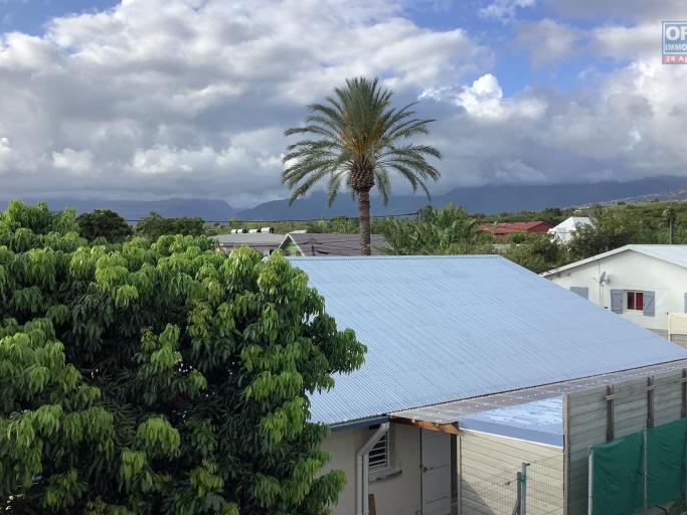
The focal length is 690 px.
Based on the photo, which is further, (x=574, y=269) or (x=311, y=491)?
(x=574, y=269)

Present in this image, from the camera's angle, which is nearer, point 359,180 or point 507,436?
point 507,436

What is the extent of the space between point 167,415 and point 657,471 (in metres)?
9.92

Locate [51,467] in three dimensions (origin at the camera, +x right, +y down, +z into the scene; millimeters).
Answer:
(-3028, 2177, 7217)

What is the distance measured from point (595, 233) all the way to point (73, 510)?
2096 inches

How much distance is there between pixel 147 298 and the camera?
787 centimetres

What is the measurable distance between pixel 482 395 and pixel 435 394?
4.16 ft

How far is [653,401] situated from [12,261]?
12.0 m

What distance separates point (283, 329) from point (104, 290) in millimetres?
2122

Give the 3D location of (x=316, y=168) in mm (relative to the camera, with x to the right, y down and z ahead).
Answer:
(-1359, -4454, 34753)

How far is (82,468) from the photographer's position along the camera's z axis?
7.22 metres

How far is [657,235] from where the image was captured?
69245 mm

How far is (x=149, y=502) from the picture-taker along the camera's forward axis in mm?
7661

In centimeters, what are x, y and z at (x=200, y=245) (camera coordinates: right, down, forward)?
(-206, -17, 1002)

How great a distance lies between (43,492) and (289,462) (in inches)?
104

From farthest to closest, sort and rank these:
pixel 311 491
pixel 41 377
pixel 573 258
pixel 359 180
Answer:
pixel 573 258 > pixel 359 180 > pixel 311 491 > pixel 41 377

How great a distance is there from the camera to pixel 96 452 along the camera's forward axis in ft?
23.1

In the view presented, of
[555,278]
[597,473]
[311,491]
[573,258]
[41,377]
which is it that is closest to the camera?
[41,377]

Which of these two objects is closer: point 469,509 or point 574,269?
point 469,509

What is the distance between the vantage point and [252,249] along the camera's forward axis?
871 centimetres

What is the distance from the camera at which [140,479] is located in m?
7.20

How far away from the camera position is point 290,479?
8.13 meters

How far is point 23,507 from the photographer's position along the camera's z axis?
7312mm
